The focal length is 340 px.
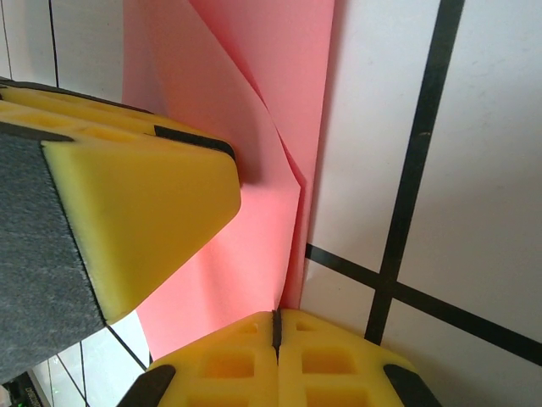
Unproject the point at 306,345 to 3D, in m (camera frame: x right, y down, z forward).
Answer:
(0.008, 0.029, 0.071)

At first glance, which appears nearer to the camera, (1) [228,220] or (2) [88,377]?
(1) [228,220]

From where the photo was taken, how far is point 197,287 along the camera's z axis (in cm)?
12.1

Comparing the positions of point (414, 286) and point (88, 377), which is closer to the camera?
point (414, 286)

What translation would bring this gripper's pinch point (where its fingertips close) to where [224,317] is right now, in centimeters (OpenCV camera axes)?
(-1.7, 0.3, 1.9)

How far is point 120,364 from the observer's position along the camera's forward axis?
0.19 m

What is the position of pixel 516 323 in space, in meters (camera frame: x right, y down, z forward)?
(0.042, 0.020, 0.057)

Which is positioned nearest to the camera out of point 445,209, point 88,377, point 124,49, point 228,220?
point 445,209

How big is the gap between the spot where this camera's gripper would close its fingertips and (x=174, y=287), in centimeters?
5.7

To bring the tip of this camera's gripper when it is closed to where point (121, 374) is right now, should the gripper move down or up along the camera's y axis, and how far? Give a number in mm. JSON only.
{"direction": "down", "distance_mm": 63}

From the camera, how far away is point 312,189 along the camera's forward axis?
0.08m

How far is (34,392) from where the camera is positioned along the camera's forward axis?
0.40 meters

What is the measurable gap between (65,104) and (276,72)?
0.06 metres

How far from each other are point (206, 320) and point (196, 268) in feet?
0.07

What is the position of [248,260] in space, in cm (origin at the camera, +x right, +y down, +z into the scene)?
(-0.7, 1.6, 9.9)

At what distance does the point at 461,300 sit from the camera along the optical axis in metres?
0.06

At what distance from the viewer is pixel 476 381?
6.3cm

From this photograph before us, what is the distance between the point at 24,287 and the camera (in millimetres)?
58

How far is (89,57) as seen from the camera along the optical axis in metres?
0.15

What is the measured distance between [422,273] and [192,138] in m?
0.07

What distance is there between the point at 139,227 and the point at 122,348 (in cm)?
15.3

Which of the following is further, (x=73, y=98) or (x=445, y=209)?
(x=73, y=98)

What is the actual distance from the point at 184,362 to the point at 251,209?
0.142ft

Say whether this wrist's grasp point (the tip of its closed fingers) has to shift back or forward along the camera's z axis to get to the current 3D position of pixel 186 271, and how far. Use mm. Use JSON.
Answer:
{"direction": "forward", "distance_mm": 31}

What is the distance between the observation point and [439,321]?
6.6 centimetres

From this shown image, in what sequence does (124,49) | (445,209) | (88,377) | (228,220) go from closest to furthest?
(445,209), (228,220), (124,49), (88,377)

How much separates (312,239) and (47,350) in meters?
0.06
